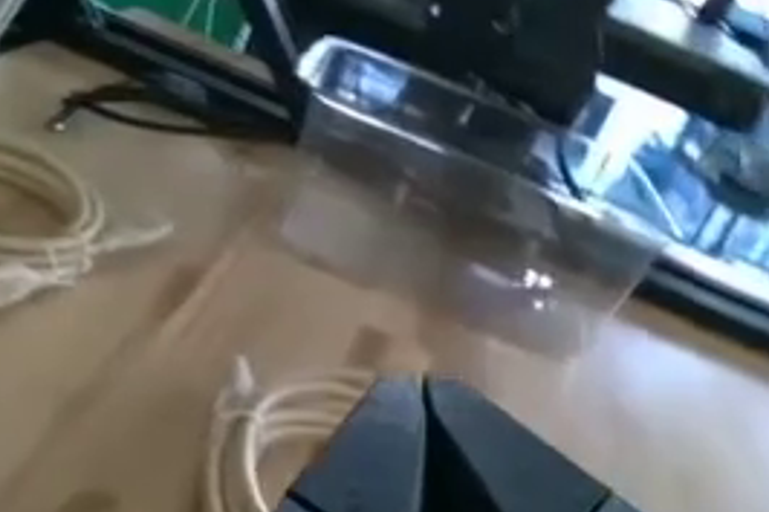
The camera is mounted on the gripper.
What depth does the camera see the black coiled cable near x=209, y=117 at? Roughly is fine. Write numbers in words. Seventy centimetres.
